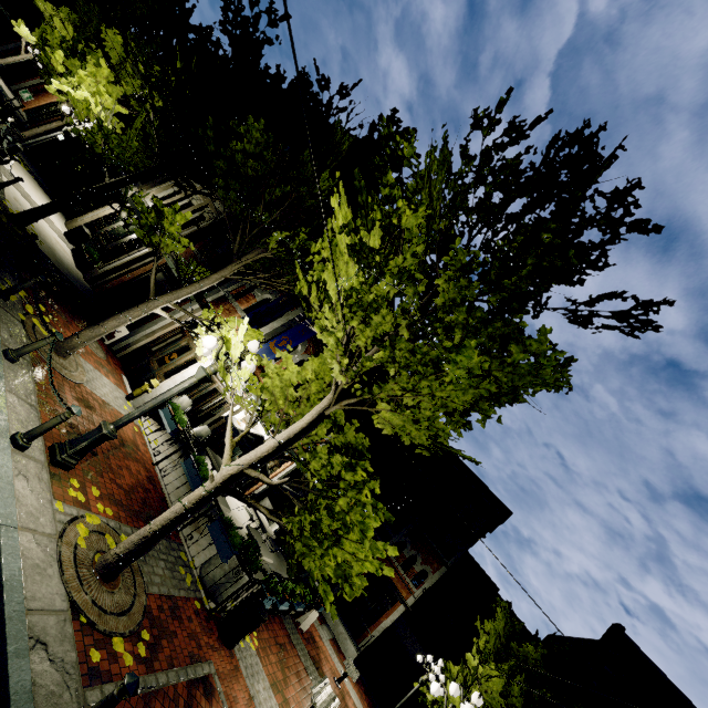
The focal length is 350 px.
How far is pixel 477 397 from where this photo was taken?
4.73 meters

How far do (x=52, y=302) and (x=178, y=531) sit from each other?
23.2 feet

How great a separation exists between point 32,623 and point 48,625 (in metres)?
0.20

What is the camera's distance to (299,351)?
44.7 feet

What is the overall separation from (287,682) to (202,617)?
155 inches

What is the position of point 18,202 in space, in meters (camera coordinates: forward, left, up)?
(12.10, 11.48, 5.16)

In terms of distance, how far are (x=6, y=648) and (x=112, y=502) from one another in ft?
11.2

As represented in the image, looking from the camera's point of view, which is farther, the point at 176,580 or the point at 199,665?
the point at 176,580

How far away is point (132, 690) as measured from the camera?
320 cm

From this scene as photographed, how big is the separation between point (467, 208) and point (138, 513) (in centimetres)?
874

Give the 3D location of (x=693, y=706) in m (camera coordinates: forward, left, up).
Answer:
(19.19, -18.38, -19.10)

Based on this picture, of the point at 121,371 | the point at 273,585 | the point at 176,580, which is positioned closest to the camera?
the point at 176,580

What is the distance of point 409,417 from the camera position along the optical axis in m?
5.22

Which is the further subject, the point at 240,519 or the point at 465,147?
the point at 240,519

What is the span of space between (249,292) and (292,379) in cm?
813

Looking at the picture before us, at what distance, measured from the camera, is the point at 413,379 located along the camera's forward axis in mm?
4887

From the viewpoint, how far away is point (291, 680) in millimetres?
9398

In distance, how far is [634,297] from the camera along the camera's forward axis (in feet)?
15.1

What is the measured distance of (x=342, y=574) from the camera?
4113mm

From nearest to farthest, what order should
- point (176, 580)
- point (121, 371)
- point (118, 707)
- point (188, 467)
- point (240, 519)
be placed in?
point (118, 707), point (176, 580), point (188, 467), point (121, 371), point (240, 519)

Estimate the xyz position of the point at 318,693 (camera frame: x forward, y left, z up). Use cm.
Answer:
(876, 89, -839)

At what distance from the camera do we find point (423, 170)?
19.8ft

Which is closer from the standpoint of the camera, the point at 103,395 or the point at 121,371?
the point at 103,395
